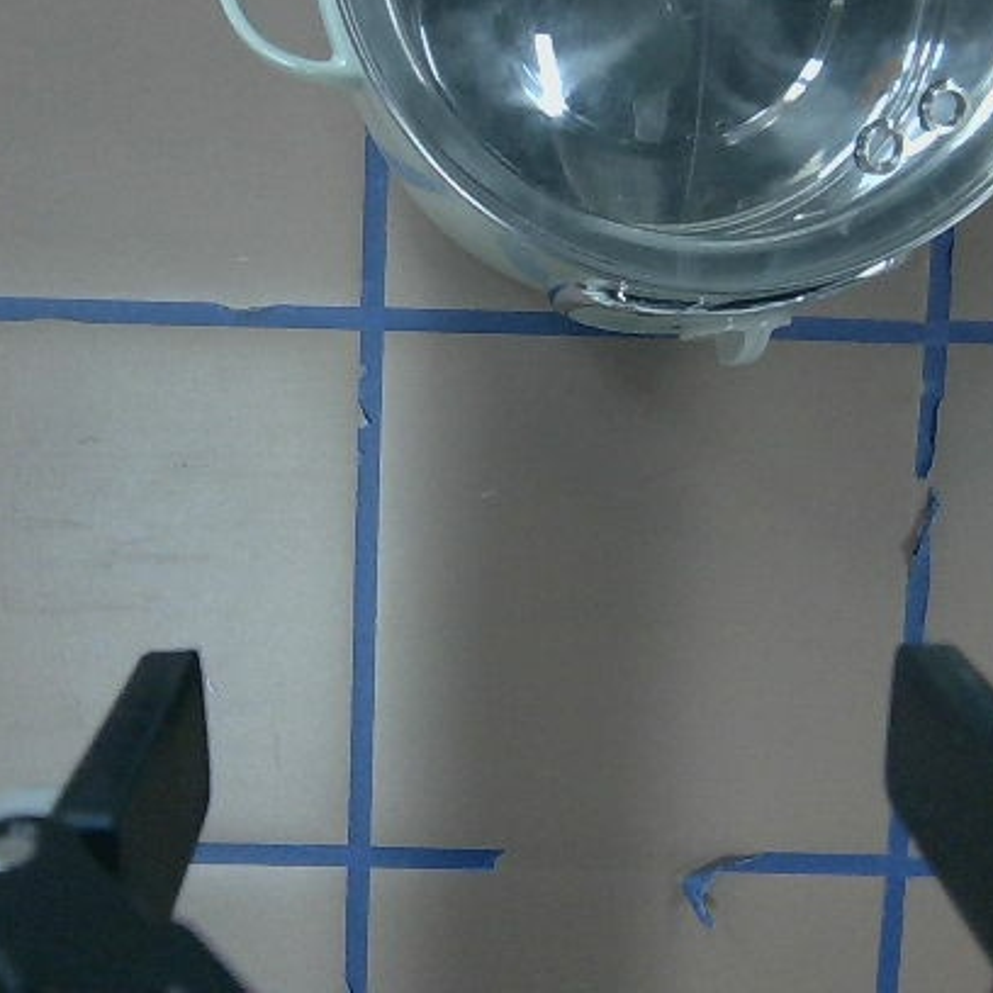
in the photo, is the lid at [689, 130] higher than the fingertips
Yes
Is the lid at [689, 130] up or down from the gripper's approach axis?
Up
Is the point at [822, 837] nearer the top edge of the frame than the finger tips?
No
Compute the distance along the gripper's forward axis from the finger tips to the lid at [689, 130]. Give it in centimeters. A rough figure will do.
26 cm
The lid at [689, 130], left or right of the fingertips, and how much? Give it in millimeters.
Right: 62 mm
